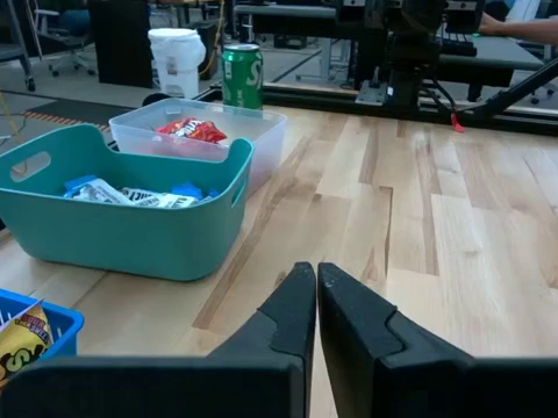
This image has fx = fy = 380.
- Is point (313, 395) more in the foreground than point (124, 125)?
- yes
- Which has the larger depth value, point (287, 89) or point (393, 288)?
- point (287, 89)
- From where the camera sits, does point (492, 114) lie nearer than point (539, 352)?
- no
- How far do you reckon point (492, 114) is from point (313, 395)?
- 61.6 cm
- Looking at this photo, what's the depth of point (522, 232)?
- 37.6 cm
